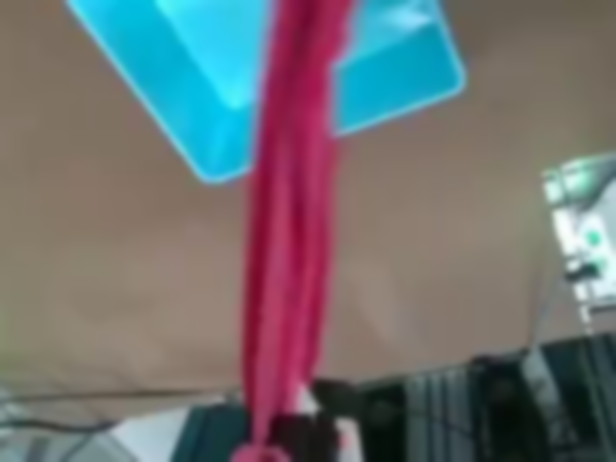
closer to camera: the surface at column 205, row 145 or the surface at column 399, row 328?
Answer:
surface at column 205, row 145
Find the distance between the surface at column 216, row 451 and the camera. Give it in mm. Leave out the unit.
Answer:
134
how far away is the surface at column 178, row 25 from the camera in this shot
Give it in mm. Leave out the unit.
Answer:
629
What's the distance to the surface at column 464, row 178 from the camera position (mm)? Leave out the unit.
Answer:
716
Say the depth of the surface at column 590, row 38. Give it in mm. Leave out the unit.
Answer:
602
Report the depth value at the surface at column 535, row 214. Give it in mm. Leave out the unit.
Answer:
741
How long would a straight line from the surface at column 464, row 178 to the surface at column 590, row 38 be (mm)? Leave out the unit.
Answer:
180
